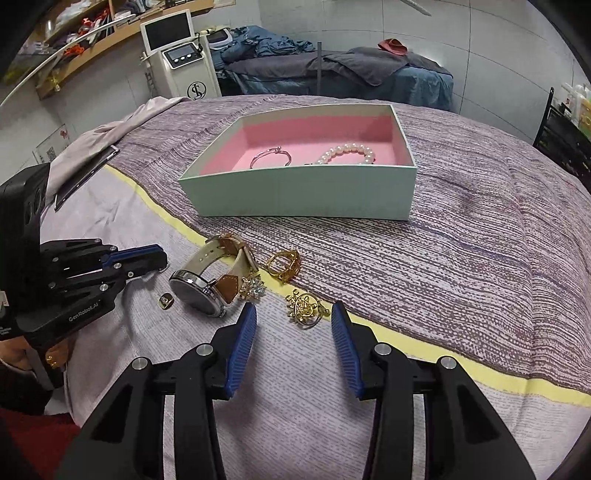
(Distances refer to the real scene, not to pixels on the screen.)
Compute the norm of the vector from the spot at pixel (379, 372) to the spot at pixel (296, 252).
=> ~10 centimeters.
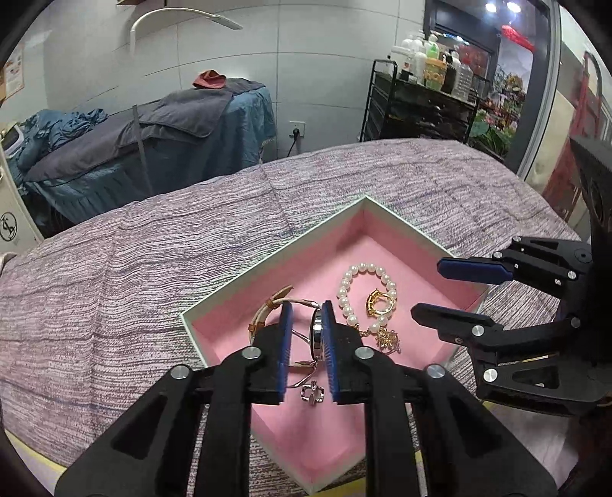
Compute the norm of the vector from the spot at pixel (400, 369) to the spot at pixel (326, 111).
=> ~133 centimeters.
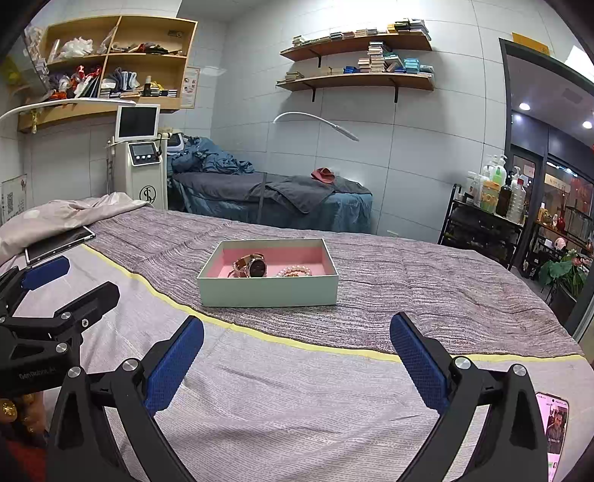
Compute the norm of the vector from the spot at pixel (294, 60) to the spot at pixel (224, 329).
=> ~217 centimeters.
